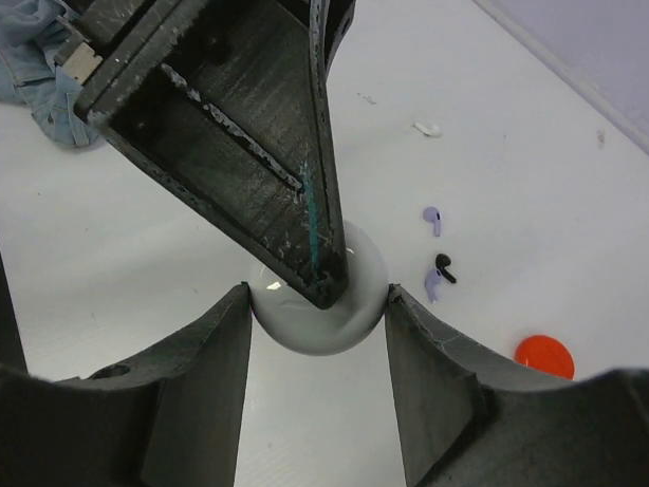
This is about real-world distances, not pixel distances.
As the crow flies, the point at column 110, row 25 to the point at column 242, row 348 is 0.09 m.
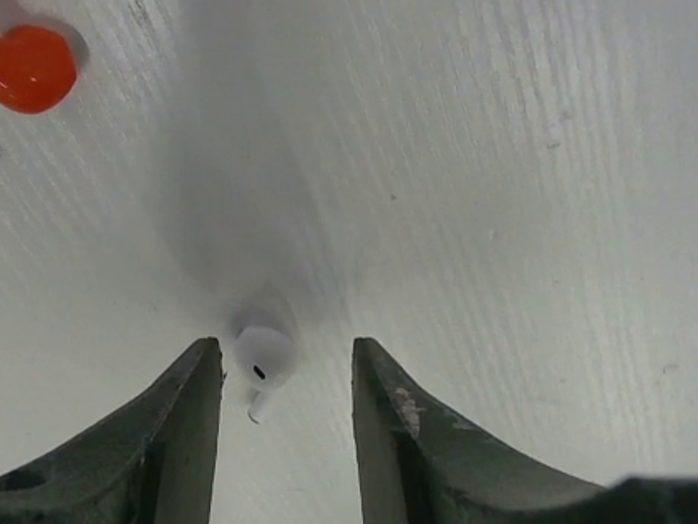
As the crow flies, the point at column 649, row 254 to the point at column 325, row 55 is 0.09 m.
